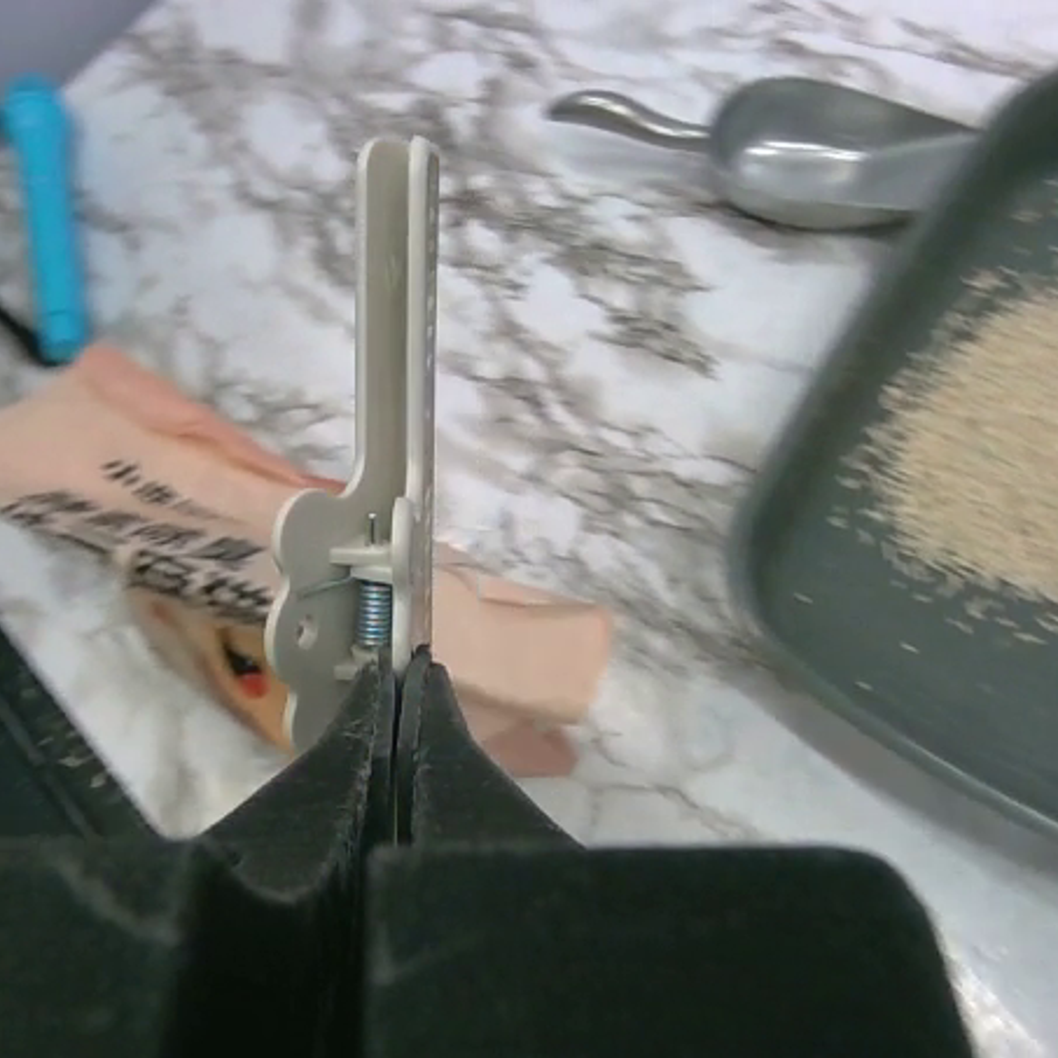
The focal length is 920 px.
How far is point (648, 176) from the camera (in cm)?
54.6
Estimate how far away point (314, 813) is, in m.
0.09
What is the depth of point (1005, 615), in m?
0.41
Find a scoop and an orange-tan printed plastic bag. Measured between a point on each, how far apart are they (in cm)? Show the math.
Scoop: at (809, 155), depth ≈ 51.1 cm
Orange-tan printed plastic bag: at (115, 465), depth ≈ 39.5 cm
Gap across the image ≈ 39.4 cm
Depth gap = 51.1 - 39.5 = 11.6 cm
Distance = √(gap across the image² + depth gap²) = √(39.4² + 11.6²) = 41.1 cm
